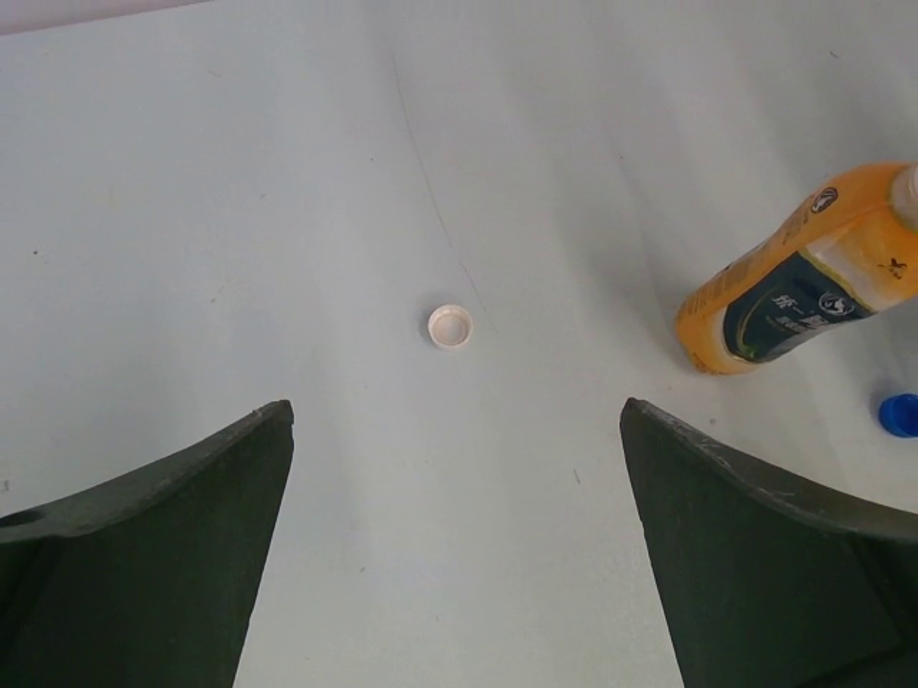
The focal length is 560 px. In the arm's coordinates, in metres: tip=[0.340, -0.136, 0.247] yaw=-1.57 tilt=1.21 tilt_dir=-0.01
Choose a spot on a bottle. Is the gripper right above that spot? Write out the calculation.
Bottle: at (839, 261)
Where the gripper would land: (453, 488)
Offset right in the picture ≈ 0.175 m
Offset up in the picture ≈ 0.086 m
Picture right, in the arm's axes = (cos(yaw), sin(yaw)) = (cos(-1.57), sin(-1.57)) = (0.001, -1.000)
Picture up, in the arm's axes = (-sin(yaw), cos(yaw)) = (1.000, 0.001)
Move = offset right · picture right + offset up · picture up = 0.175 · (0.001, -1.000) + 0.086 · (1.000, 0.001) = (0.086, -0.175) m
Target = tip + move = (0.340, -0.136) + (0.086, -0.175) = (0.426, -0.311) m
Length of the move = √(0.086² + (-0.175)²) = 0.195 m
Lined up (within 0.02 m)? 0.195 ≥ 0.02, so no
